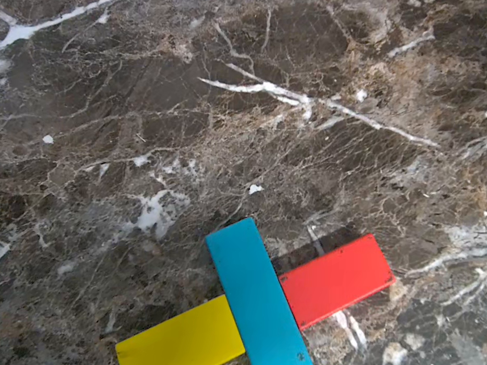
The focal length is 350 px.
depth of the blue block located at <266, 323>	0.184 m
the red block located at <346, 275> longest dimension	0.059 m
